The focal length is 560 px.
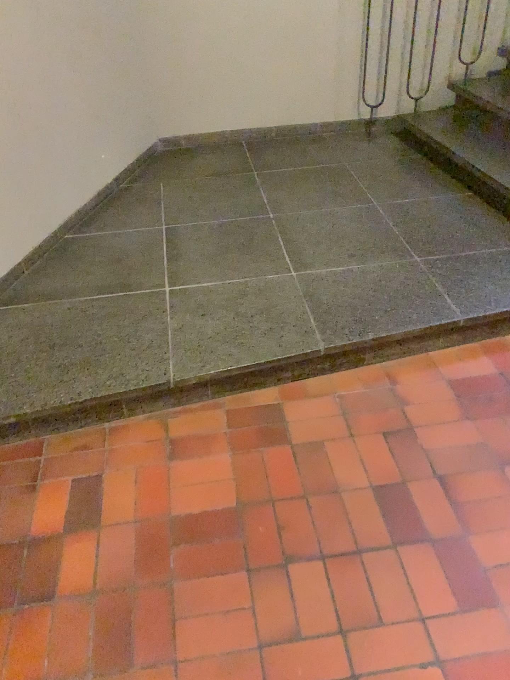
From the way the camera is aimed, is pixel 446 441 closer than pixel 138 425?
Yes

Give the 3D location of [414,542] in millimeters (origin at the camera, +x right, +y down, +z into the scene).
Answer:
(445, 580, 1564)

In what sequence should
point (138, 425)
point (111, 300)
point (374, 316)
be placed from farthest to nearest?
point (111, 300) → point (374, 316) → point (138, 425)

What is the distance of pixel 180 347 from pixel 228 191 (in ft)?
4.59

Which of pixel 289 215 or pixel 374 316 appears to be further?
pixel 289 215

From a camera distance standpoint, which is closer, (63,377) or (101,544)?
(101,544)

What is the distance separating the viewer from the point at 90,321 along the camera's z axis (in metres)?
2.21

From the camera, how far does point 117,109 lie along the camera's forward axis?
122 inches

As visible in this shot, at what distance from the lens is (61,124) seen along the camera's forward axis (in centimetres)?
263

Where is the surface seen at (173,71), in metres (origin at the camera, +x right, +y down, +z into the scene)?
(-0.50, -1.60, 3.46)

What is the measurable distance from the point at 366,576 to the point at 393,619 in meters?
0.12

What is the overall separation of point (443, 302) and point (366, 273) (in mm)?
351

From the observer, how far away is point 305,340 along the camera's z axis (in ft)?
6.73

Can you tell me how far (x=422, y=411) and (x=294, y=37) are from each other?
8.53 ft

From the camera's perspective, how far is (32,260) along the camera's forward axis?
2.57 meters

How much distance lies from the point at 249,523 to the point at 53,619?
57cm

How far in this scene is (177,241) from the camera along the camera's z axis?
2.70 m

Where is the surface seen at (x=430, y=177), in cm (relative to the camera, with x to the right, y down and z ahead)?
(100, -88, 320)

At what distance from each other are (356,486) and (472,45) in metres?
3.19

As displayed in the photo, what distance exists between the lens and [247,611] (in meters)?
1.43

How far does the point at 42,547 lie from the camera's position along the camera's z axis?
5.25ft

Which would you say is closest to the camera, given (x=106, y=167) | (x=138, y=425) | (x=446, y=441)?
(x=446, y=441)

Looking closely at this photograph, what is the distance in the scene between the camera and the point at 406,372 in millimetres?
2125
